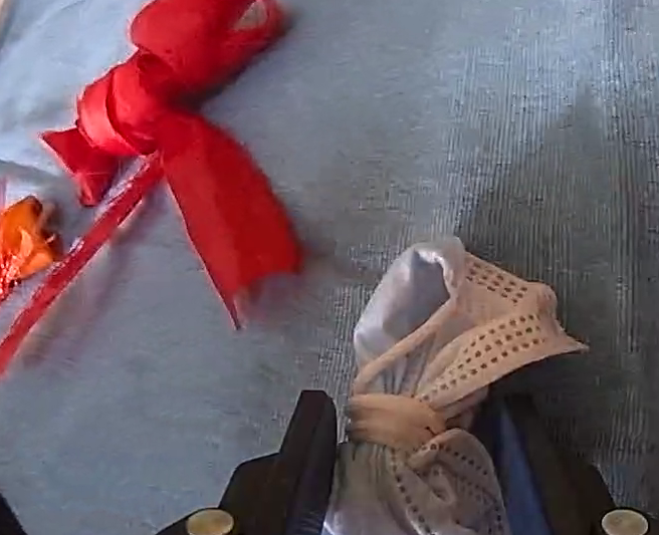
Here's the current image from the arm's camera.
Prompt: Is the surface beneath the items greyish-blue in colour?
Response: Yes, it is.

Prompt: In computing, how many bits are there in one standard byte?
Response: Eight bits.

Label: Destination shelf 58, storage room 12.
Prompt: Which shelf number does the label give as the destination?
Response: The label gives shelf 58 as the destination.

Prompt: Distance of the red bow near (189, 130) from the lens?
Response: 21.2 centimetres.

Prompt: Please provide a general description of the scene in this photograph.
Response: A dark two-jawed gripper is positioned around a knotted piece of pale fabric with a perforated, peach-coloured section. A red ribbon tied in a bow lies on a greyish-blue fabric surface, and part of a crinkled orange object is visible at the left edge.

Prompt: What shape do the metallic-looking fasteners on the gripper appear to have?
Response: The fasteners appear round.

